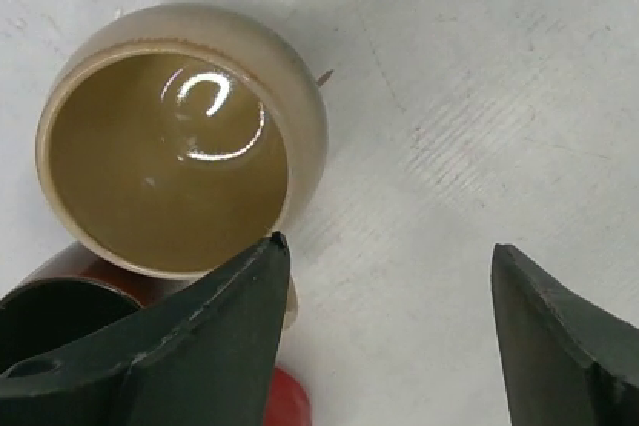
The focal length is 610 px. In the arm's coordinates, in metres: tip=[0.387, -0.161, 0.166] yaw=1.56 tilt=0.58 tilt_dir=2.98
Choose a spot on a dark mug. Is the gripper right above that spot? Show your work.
Dark mug: at (77, 294)
Spot straight below the gripper: (372, 122)
Gap right in the image: about -0.115 m
Gap up in the image: about -0.048 m
Image right, in the arm's axes = (cos(yaw), sin(yaw)) = (cos(1.56), sin(1.56)) = (0.011, 1.000)
Image up, in the arm's axes = (-sin(yaw), cos(yaw)) = (-1.000, 0.011)
Move = gap right * image right + gap up * image up = -0.115 * (0.011, 1.000) + (-0.048) * (-1.000, 0.011) = (0.047, -0.116) m
New position = tip + move = (0.387, -0.161) + (0.047, -0.116) = (0.434, -0.277) m
Length of the move = sqrt(0.047^2 + (-0.116)^2) = 0.125 m
Lined up (within 0.02 m)? 0.125 >= 0.02, so no
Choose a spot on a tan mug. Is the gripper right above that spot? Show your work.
Tan mug: at (183, 140)
Spot straight below the gripper: (372, 122)
Gap right in the image: about -0.088 m
Gap up in the image: about -0.004 m
Image right, in the arm's axes = (cos(yaw), sin(yaw)) = (cos(1.56), sin(1.56)) = (0.011, 1.000)
Image up, in the arm's axes = (-sin(yaw), cos(yaw)) = (-1.000, 0.011)
Move = gap right * image right + gap up * image up = -0.088 * (0.011, 1.000) + (-0.004) * (-1.000, 0.011) = (0.003, -0.088) m
New position = tip + move = (0.387, -0.161) + (0.003, -0.088) = (0.390, -0.249) m
Length of the move = sqrt(0.003^2 + (-0.088)^2) = 0.088 m
Lined up (within 0.02 m)? 0.088 >= 0.02, so no
